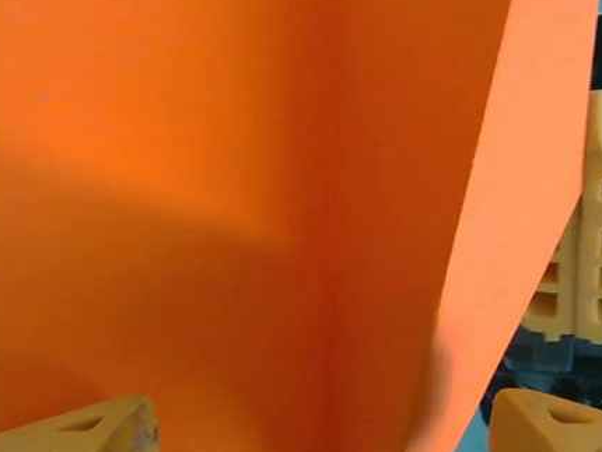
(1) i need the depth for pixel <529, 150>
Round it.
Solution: 9 cm.
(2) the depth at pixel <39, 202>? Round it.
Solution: 9 cm.
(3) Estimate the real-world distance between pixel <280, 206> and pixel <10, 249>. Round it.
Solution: 5 cm.
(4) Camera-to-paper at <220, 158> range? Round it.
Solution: 10 cm.
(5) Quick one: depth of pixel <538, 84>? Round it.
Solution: 8 cm.
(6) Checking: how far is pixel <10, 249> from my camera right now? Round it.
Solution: 9 cm.
